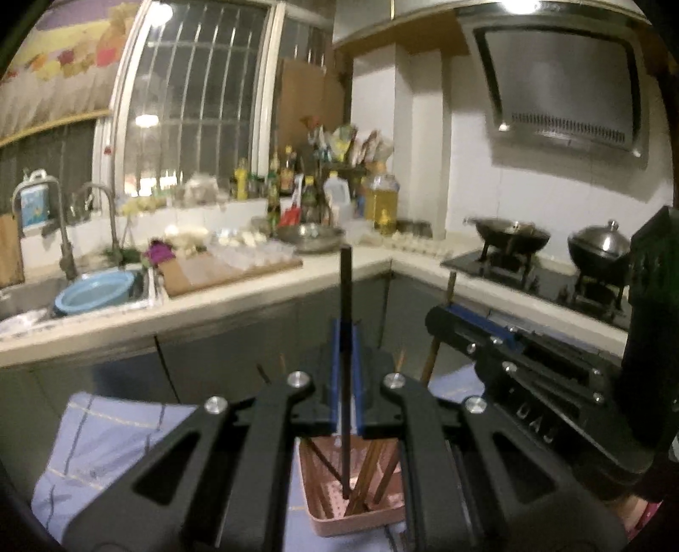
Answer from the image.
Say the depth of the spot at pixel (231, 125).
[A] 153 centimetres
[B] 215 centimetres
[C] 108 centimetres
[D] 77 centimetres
[C]
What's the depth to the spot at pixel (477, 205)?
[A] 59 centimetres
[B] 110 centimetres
[B]
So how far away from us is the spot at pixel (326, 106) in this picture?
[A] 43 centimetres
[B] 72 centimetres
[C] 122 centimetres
[C]
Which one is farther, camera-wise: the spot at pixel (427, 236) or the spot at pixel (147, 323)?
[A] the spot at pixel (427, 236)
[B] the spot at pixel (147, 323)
[A]
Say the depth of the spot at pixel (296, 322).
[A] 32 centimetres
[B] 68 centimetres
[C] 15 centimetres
[B]
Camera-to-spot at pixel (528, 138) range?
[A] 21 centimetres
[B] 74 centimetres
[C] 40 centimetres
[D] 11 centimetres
[B]
